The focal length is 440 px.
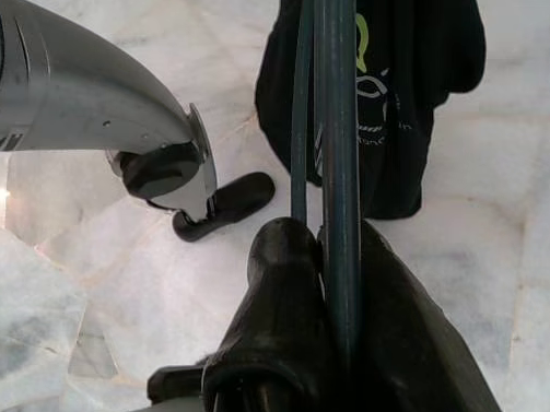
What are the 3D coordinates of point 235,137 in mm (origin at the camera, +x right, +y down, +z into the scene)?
(-72, -125, 793)

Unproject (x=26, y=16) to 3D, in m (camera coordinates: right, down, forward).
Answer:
(-0.141, -0.108, 0.243)

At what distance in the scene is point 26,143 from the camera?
27.4 centimetres

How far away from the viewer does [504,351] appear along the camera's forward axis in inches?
25.41

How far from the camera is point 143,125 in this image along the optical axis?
33.9 centimetres

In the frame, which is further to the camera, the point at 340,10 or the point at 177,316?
the point at 177,316

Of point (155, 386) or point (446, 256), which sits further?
point (446, 256)

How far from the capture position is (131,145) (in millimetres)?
353

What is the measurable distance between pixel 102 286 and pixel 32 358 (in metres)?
0.178

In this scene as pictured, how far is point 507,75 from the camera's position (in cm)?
74.7

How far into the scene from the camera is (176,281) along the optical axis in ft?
2.448

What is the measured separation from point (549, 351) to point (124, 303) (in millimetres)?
675

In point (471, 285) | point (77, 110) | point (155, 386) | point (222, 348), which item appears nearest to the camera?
point (222, 348)

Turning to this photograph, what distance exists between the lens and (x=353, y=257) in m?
0.067

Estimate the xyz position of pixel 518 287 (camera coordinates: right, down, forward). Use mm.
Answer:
(370, 125, 663)

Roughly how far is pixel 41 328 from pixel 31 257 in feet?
0.444

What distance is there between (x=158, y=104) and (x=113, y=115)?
1.92 inches

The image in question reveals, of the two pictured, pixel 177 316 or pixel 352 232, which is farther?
pixel 177 316

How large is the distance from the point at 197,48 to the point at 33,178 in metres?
0.419

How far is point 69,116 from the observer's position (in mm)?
277

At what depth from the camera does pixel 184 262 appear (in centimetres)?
75.1

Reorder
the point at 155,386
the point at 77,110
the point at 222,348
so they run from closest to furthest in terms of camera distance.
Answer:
the point at 222,348
the point at 77,110
the point at 155,386

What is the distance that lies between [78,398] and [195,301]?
26.1 centimetres
